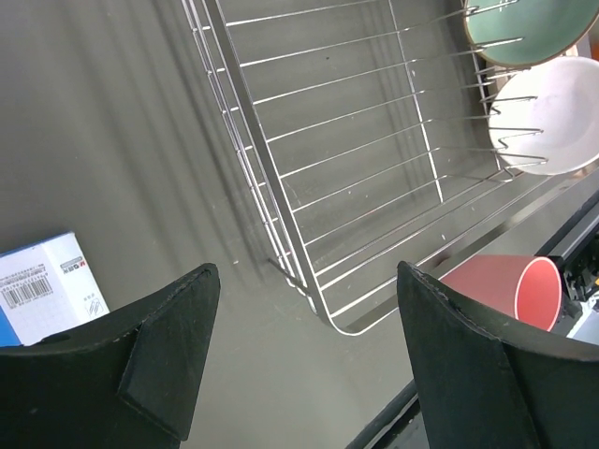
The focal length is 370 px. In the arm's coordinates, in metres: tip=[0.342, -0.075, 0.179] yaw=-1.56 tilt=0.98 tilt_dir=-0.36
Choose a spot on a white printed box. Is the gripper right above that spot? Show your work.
White printed box: pixel (51, 295)
Where the gripper would land: (213, 253)
Error right in the picture: about -0.107 m
Error up in the picture: about -0.022 m
Picture right, in the arm's axes = (cos(yaw), sin(yaw)) = (cos(-1.56), sin(-1.56)) = (0.011, -1.000)
Picture up, in the arm's axes = (-sin(yaw), cos(yaw)) = (1.000, 0.011)
Move = error right * picture right + error up * picture up = -0.107 * (0.011, -1.000) + (-0.022) * (1.000, 0.011) = (-0.023, 0.107) m
Goal = tip + move = (0.342, -0.075) + (-0.023, 0.107) = (0.319, 0.032) m
Distance to move = sqrt((-0.023)^2 + 0.107^2) = 0.109 m
Lined up (within 0.02 m)? 0.109 >= 0.02, so no
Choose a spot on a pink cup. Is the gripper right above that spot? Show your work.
Pink cup: pixel (515, 292)
Where the gripper would land: (213, 253)
Error right in the picture: about 0.244 m
Error up in the picture: about -0.039 m
Picture right, in the arm's axes = (cos(yaw), sin(yaw)) = (cos(-1.56), sin(-1.56)) = (0.011, -1.000)
Picture up, in the arm's axes = (-sin(yaw), cos(yaw)) = (1.000, 0.011)
Move = error right * picture right + error up * picture up = 0.244 * (0.011, -1.000) + (-0.039) * (1.000, 0.011) = (-0.036, -0.244) m
Goal = tip + move = (0.342, -0.075) + (-0.036, -0.244) = (0.306, -0.319) m
Distance to move = sqrt((-0.036)^2 + (-0.244)^2) = 0.247 m
Lined up (within 0.02 m)? 0.247 >= 0.02, so no
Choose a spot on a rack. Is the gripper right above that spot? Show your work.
Rack: pixel (372, 168)
Where the gripper would land: (213, 253)
Error right in the picture: about 0.161 m
Error up in the picture: about 0.079 m
Picture right, in the arm's axes = (cos(yaw), sin(yaw)) = (cos(-1.56), sin(-1.56)) = (0.011, -1.000)
Picture up, in the arm's axes = (-sin(yaw), cos(yaw)) = (1.000, 0.011)
Move = error right * picture right + error up * picture up = 0.161 * (0.011, -1.000) + 0.079 * (1.000, 0.011) = (0.081, -0.160) m
Goal = tip + move = (0.342, -0.075) + (0.081, -0.160) = (0.423, -0.235) m
Distance to move = sqrt(0.081^2 + (-0.160)^2) = 0.179 m
Lined up (within 0.02 m)? 0.179 >= 0.02, so no
